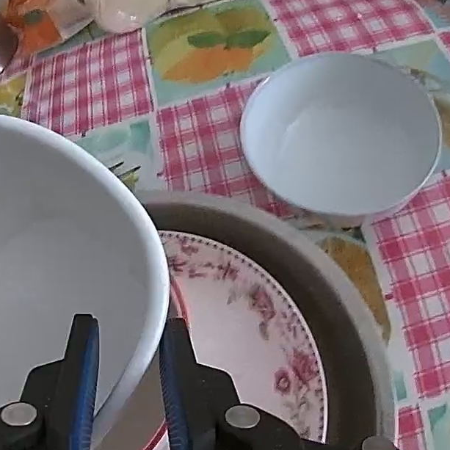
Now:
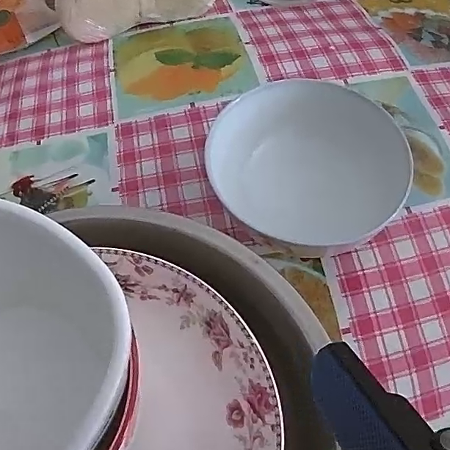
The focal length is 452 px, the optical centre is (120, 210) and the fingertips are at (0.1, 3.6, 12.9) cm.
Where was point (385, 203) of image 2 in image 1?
[418, 168]
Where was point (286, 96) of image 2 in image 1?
[314, 71]
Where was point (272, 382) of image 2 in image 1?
[314, 348]
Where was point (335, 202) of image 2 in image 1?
[371, 170]
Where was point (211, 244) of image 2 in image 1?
[250, 220]
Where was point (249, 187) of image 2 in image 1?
[286, 162]
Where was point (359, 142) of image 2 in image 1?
[389, 109]
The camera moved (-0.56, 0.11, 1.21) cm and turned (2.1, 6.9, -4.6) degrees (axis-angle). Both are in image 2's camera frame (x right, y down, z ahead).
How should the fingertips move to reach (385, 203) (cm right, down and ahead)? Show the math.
Match in image 1: (418, 168)
Lens distortion: too large to triangulate
Estimated depth ≈ 20.4 cm
Right of the camera ≈ 13.6 cm
Down from the camera ≈ -0.4 cm
From the fingertips = (right, down, depth) − fingertips = (13.6, -0.4, 20.4) − (0.1, 3.6, 12.9) = (13.5, -4.0, 7.5) cm
Is that point where the fingertips would close? no
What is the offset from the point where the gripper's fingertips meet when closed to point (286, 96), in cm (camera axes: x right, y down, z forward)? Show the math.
Match in image 1: (314, 71)
Lens distortion: too large to triangulate
Estimated depth ≈ 25.7 cm
Right of the camera ≈ 10.2 cm
Down from the camera ≈ -7.0 cm
From the fingertips = (right, down, depth) − fingertips = (10.2, -7.0, 25.7) − (0.1, 3.6, 12.9) = (10.1, -10.6, 12.8) cm
Is that point where the fingertips would close? no
